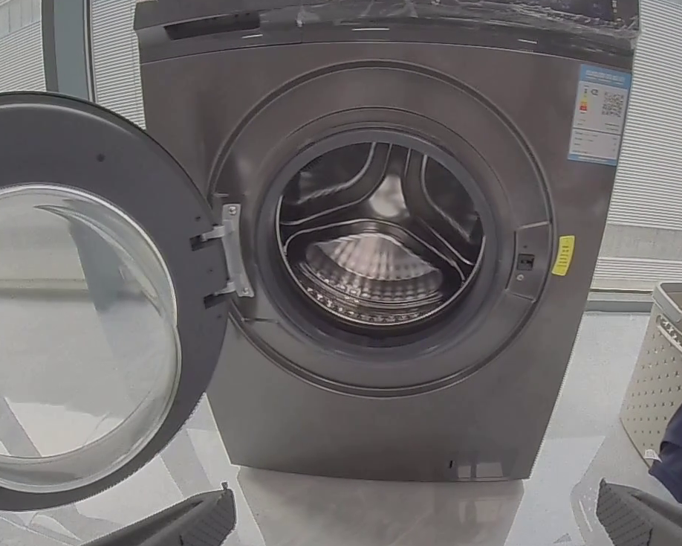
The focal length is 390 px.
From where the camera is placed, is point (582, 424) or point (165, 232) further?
point (582, 424)

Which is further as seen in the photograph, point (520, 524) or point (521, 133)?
point (520, 524)

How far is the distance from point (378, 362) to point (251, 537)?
1.305ft

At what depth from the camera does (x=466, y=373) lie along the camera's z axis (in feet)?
1.761

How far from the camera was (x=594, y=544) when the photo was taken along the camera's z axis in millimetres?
483

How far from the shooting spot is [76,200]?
13.52 inches

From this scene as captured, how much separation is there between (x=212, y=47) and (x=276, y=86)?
0.296ft

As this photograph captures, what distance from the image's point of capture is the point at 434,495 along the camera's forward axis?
0.642 meters

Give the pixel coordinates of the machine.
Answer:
[381, 219]

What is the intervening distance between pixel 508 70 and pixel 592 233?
22.4 centimetres

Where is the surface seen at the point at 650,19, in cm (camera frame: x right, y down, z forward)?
(94.1, -84.4, 86.1)

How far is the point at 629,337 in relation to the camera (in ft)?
3.421

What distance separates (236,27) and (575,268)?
0.501 meters

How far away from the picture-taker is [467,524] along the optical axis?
1.887ft

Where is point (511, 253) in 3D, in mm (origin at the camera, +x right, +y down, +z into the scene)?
(214, -27, 457)

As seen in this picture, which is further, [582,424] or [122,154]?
[582,424]

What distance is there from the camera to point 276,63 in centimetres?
40.6

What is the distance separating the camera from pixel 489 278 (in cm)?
47.5
